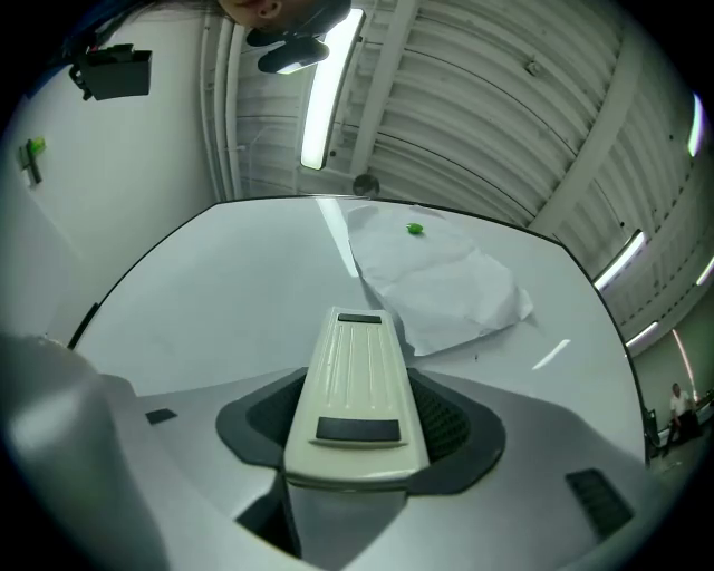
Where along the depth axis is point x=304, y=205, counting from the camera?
The camera is 15.3 in from point x=304, y=205.
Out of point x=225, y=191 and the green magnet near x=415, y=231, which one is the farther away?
The more distant is point x=225, y=191.
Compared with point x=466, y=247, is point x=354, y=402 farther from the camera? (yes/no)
no
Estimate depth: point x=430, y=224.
Close to 11.8 in.
